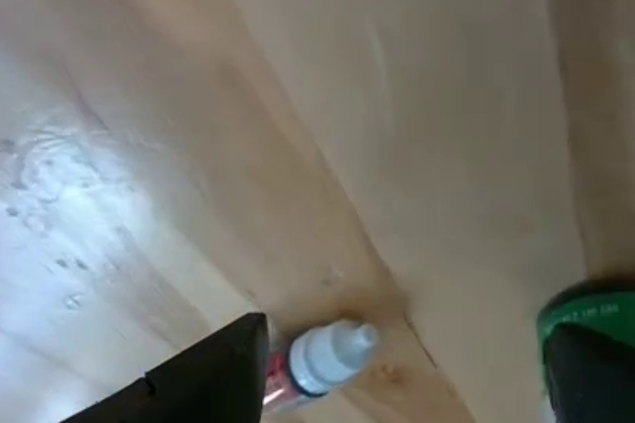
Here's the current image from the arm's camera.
width across the white cap - 0.6 in
